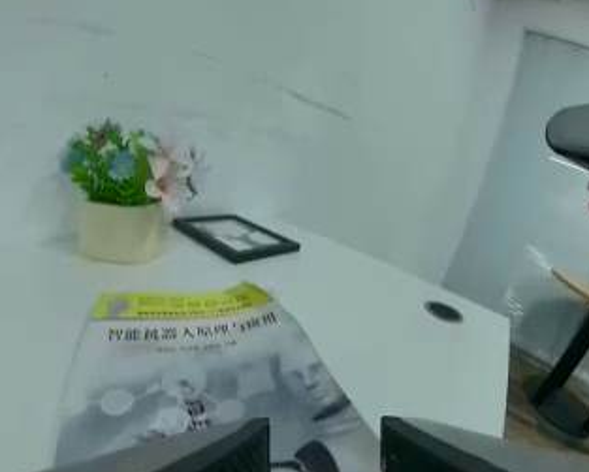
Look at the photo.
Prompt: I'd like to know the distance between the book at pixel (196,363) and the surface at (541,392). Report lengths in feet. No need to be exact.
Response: 8 feet

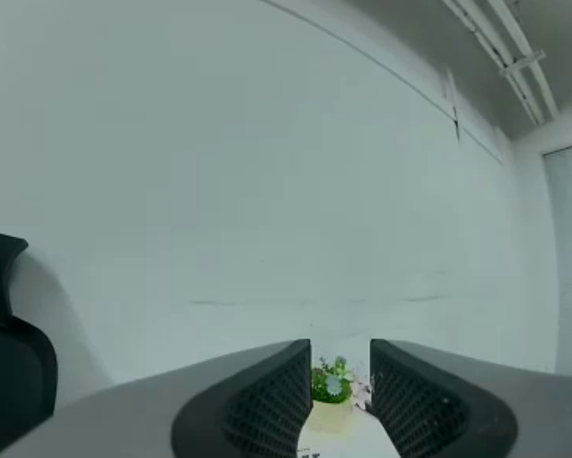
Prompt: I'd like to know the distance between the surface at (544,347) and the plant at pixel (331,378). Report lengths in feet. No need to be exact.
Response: 8 feet

